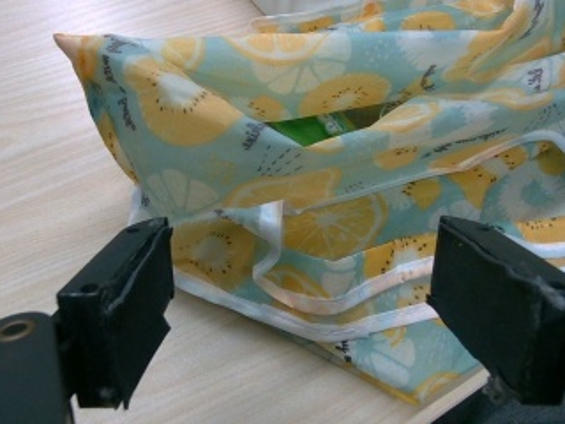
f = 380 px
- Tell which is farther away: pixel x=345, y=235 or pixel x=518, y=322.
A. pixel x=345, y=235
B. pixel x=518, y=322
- A
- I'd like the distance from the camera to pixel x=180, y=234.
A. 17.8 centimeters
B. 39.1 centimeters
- A
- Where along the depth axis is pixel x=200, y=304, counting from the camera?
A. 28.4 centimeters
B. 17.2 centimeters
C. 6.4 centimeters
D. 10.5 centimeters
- B
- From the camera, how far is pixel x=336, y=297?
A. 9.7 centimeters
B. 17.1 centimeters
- B
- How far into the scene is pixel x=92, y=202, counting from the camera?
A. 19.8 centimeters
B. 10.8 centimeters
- A
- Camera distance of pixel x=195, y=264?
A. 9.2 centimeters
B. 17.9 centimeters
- B
